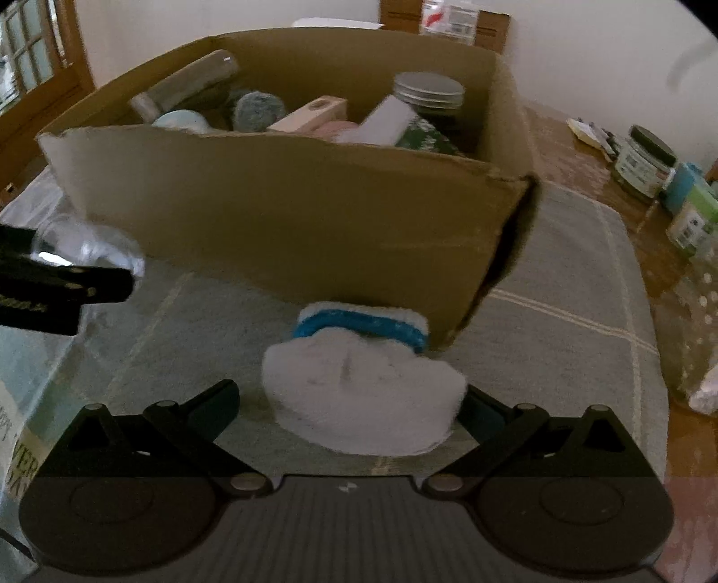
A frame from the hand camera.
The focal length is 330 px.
Which is the more faraway one, the spot at (170, 161) or the spot at (482, 450)?
spot at (170, 161)
camera to the spot at (560, 326) distance pls
(in mm)
174
Find the distance between the spot at (232, 122) and the camera. (in mm)
243
What distance separates the spot at (628, 282) from the camera? (in mm)
196
Roughly how much farther back than the spot at (511, 87) is the spot at (319, 117)? (in mm)
106
The spot at (628, 282) and the spot at (482, 450): distance? (in mm)
234
